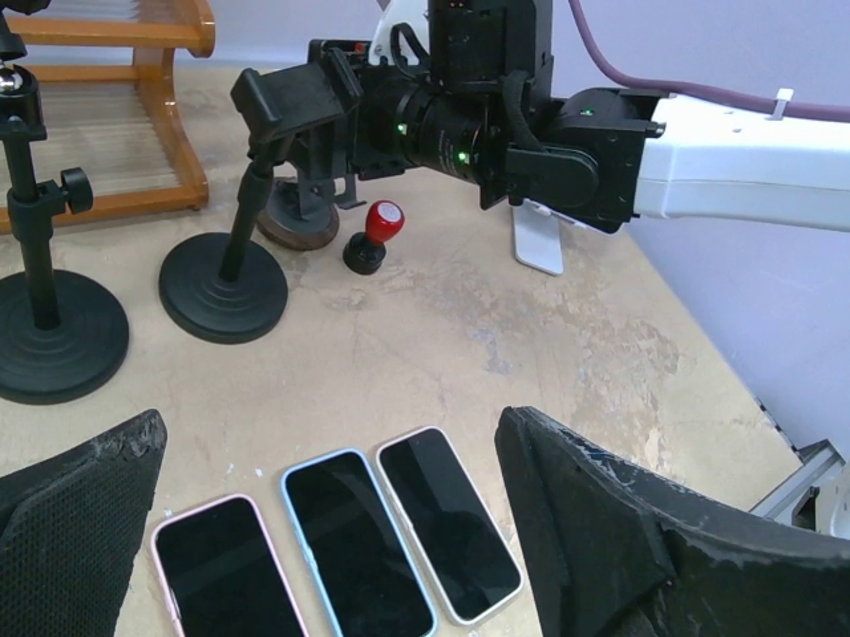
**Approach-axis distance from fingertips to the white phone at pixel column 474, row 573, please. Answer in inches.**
3.0 inches

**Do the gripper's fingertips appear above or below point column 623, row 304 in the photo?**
below

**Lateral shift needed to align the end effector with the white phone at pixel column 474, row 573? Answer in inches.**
3.5 inches right

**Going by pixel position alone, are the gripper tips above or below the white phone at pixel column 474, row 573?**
above

